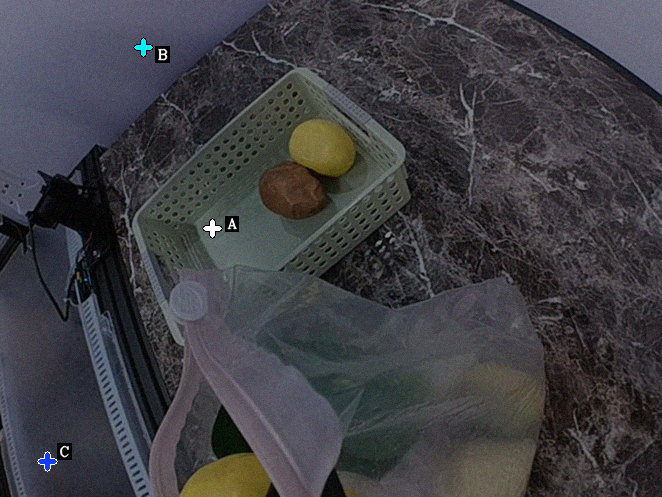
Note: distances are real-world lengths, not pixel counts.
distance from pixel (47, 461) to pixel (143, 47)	794 millimetres
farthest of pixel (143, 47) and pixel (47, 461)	pixel (143, 47)
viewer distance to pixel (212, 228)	520 millimetres
